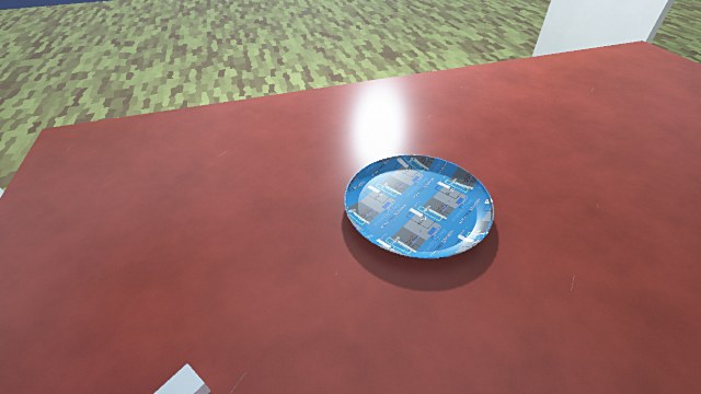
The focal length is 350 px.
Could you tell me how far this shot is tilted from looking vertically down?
46°

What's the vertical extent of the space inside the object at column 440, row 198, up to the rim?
9 mm

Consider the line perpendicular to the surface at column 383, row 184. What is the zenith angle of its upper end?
0°

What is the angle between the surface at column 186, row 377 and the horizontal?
0°

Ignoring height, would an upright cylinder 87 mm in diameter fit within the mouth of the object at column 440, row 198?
Yes

